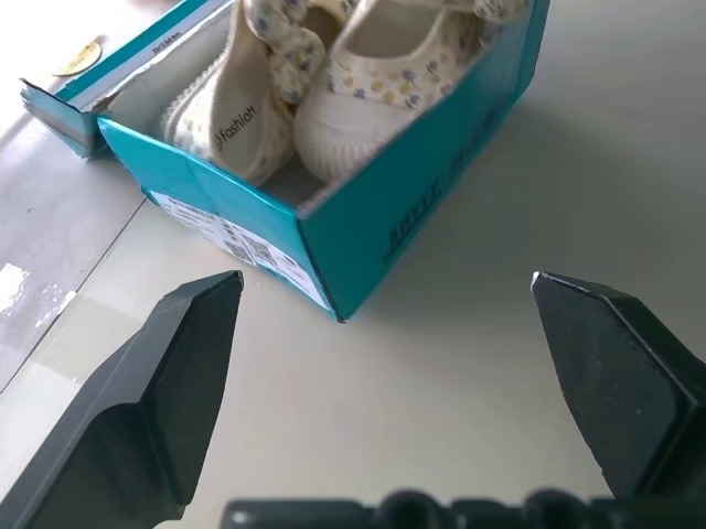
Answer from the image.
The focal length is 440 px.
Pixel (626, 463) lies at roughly 2.8 in from the camera.
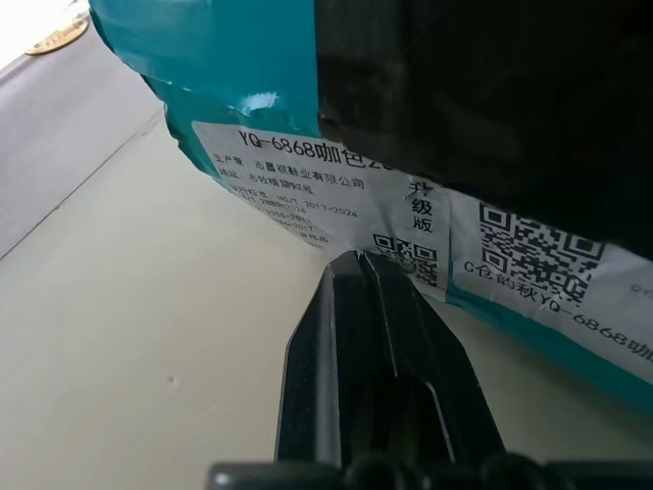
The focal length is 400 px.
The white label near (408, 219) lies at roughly 3.1 in from the camera.
